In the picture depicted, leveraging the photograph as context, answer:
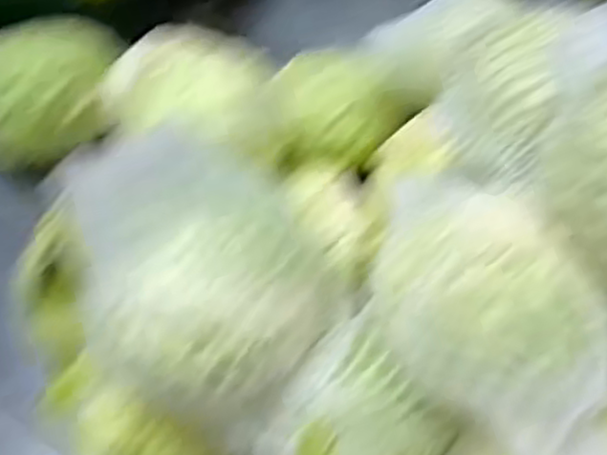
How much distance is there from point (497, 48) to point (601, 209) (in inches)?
5.37

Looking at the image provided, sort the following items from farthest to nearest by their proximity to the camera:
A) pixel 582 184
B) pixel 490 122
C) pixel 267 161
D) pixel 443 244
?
pixel 267 161
pixel 490 122
pixel 443 244
pixel 582 184

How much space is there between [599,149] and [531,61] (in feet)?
0.32

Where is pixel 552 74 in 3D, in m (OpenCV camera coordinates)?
(0.146, -0.091, 0.393)

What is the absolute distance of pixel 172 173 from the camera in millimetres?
379

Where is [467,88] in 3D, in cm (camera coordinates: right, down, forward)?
(10.2, -8.6, 42.3)

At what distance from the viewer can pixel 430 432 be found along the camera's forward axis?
0.40 m

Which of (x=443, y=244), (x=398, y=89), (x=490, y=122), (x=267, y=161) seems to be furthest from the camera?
(x=398, y=89)

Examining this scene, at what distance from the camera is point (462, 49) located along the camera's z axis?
16.82 inches

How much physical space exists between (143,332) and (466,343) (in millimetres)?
158

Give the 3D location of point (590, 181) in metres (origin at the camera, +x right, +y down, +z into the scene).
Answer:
(0.143, -0.022, 0.331)

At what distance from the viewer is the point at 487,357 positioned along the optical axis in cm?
33.9

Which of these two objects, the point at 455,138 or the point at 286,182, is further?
the point at 286,182

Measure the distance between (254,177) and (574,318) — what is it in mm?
182

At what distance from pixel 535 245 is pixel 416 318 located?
73 millimetres

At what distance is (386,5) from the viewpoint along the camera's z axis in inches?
25.53

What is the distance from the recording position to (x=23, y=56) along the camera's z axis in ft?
1.89

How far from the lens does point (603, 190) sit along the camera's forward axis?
32.6 centimetres

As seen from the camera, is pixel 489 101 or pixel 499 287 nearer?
pixel 499 287

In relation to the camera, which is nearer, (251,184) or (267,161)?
(251,184)

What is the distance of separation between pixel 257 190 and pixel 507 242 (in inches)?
5.25

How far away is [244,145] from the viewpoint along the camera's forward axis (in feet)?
1.53

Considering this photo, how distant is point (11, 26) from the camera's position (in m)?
0.59
